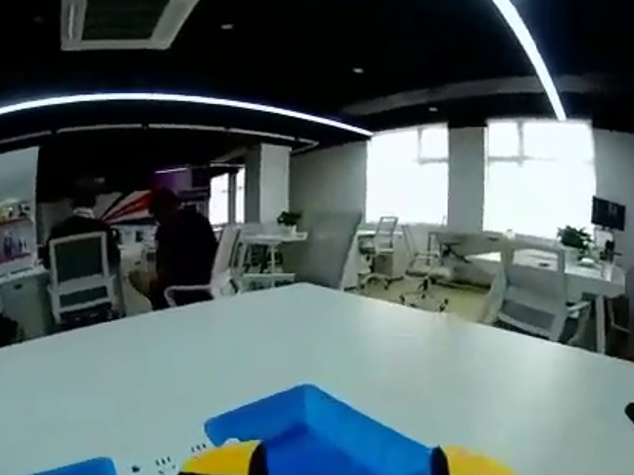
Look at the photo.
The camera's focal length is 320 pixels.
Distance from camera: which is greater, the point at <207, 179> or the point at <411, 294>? point at <411, 294>
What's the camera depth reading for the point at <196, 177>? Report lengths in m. 2.88
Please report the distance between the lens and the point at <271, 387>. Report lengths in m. 0.40
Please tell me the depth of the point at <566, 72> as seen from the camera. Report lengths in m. 2.46
